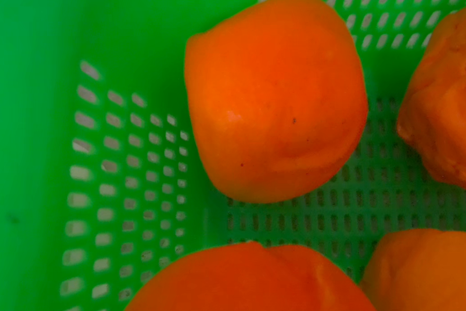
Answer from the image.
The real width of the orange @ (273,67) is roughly 6.2 cm.
